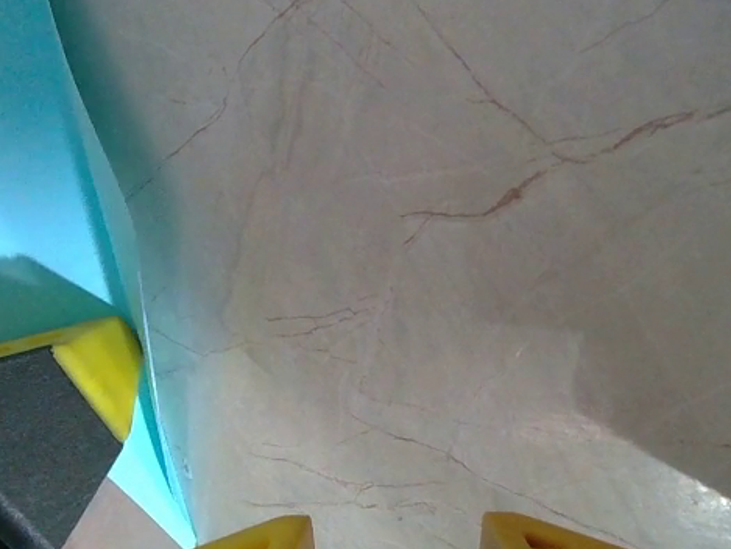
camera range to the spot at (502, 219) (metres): 0.103
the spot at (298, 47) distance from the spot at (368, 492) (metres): 0.101
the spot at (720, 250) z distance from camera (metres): 0.082
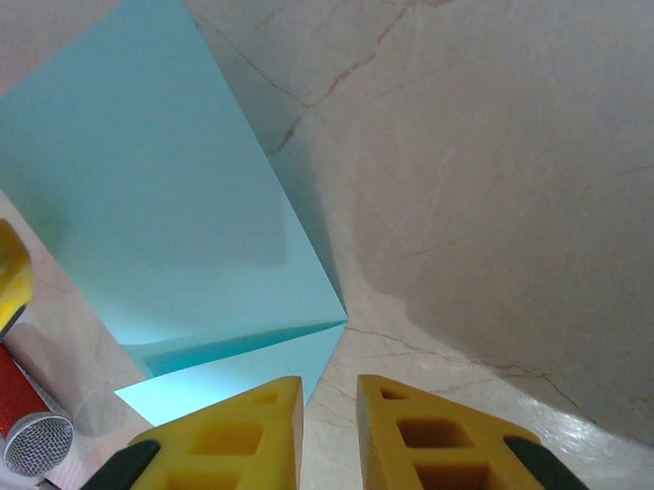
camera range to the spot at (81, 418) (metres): 0.346
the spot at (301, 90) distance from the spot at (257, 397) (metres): 0.079
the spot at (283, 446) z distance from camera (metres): 0.065
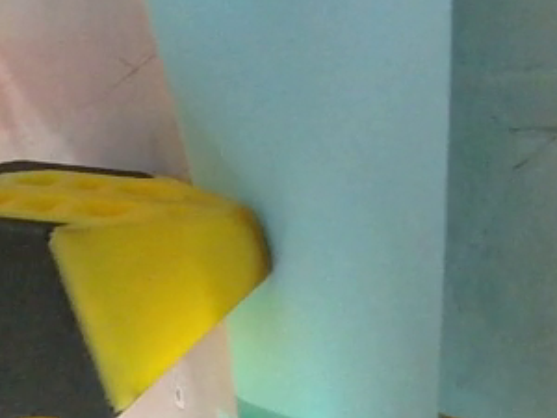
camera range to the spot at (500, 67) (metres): 0.094
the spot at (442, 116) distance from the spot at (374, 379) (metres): 0.051
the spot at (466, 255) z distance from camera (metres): 0.108
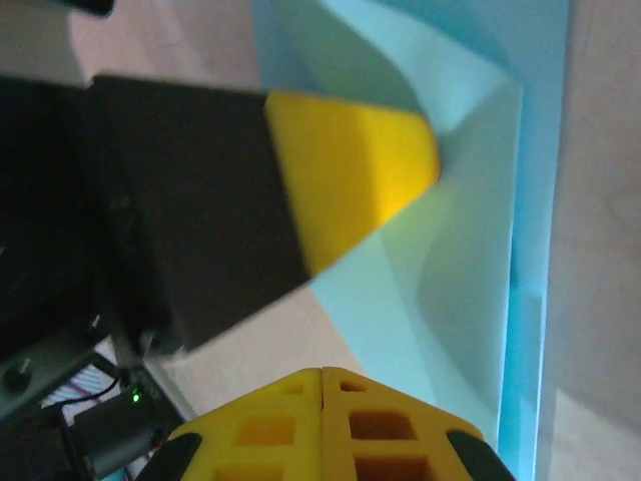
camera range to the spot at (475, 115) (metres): 0.085
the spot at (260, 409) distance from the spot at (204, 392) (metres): 0.223
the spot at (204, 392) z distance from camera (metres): 0.271
